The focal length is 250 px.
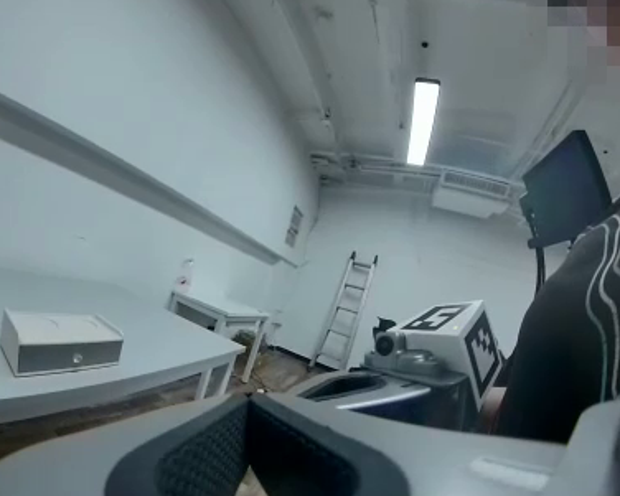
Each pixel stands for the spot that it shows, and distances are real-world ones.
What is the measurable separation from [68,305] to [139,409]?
3.280 feet

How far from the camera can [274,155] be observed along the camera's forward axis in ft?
8.938

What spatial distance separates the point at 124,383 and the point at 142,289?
54.13 inches

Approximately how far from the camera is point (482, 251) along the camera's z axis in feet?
11.966

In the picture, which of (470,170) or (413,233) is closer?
(470,170)

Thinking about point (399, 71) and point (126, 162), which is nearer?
point (126, 162)

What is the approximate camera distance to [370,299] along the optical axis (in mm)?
3768

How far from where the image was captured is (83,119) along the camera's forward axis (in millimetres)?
845

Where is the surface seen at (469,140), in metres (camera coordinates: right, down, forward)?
(1.996, -1.337, 2.888)

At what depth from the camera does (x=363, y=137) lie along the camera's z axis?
10.965 feet

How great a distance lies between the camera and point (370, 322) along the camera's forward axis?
3658 millimetres

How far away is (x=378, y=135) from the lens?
3244mm

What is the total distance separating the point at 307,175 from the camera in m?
3.726

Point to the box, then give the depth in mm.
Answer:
(63, 343), 297 mm

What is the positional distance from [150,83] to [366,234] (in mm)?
3531

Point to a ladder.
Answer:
(347, 304)

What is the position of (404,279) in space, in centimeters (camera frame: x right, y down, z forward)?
(144.2, 45.0, 376.3)

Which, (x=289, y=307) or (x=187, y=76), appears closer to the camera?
(x=187, y=76)

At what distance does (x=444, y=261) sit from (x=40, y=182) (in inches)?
176.69
